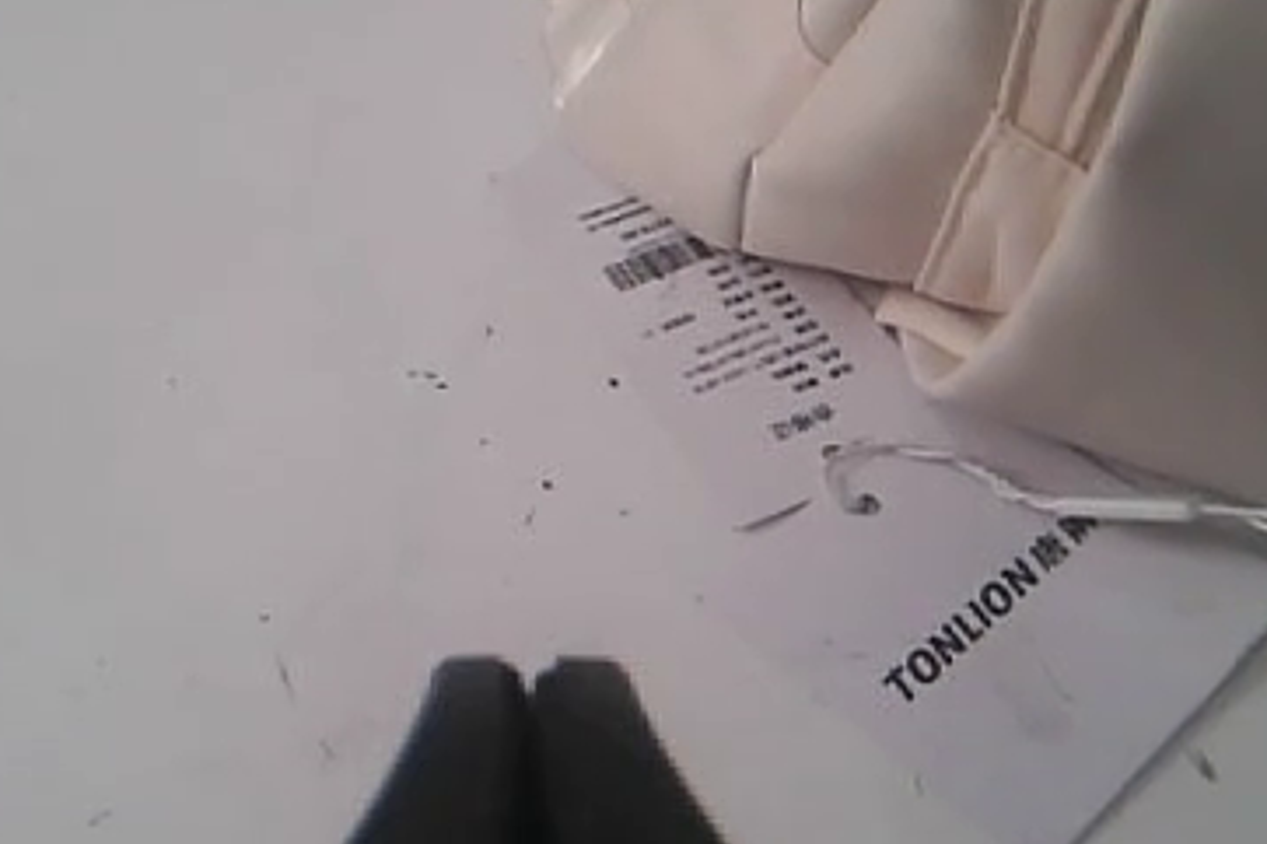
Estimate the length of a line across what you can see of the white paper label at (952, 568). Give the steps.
Real size ≈ 13.4 cm
Edge pixels: (556, 274), (1174, 733)
Apparent size = √((1174 - 556)² + (733 - 274)²) = 770 px
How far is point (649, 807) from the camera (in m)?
0.094
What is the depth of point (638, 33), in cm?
31.0
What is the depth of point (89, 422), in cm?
30.4
